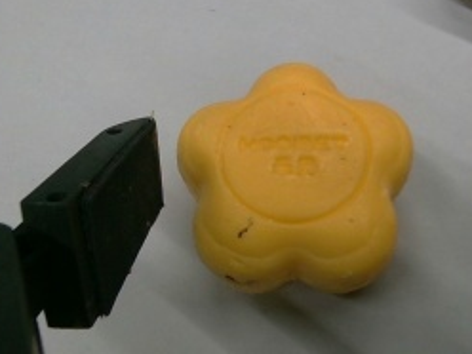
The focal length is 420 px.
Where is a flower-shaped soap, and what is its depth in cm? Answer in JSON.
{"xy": [295, 177], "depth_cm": 10.2}
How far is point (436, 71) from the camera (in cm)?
15.9
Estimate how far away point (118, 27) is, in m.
0.18
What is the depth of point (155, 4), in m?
0.18
